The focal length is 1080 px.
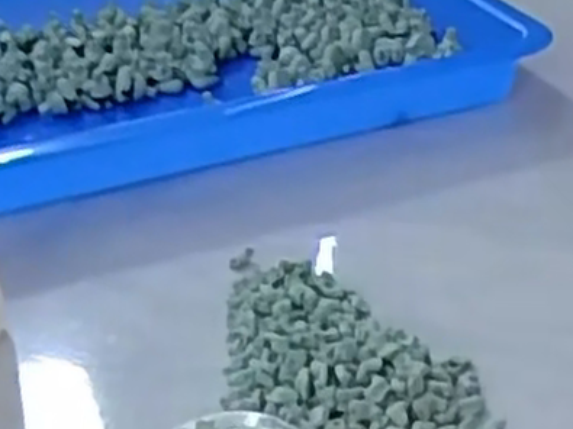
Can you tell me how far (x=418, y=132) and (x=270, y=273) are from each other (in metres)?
0.098

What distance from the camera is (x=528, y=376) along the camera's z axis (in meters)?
0.252

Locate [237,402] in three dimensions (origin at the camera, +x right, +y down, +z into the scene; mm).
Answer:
(-11, 44, 253)

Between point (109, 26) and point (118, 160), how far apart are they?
0.330 ft

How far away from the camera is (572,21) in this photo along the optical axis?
1.441ft

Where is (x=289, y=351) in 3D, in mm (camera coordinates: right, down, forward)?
(1, 32, 256)

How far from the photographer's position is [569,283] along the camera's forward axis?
284 mm

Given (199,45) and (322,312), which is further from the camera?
(199,45)

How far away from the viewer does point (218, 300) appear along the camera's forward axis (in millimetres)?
291

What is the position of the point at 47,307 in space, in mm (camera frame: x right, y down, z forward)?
(-63, 25, 296)

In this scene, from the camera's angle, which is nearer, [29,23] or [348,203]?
[348,203]

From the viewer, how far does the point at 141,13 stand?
455 millimetres

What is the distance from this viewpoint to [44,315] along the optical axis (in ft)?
0.962

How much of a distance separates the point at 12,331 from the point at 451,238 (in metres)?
0.122

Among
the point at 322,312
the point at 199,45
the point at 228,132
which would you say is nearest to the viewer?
the point at 322,312

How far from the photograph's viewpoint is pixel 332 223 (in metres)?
0.318

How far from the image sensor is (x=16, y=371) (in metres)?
0.274

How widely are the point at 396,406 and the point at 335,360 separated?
2.0 cm

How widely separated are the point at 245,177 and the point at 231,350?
8.6 centimetres

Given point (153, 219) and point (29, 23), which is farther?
point (29, 23)

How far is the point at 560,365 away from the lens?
0.836 ft

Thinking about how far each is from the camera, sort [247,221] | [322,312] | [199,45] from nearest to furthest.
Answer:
[322,312], [247,221], [199,45]

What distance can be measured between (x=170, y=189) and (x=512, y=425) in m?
0.146
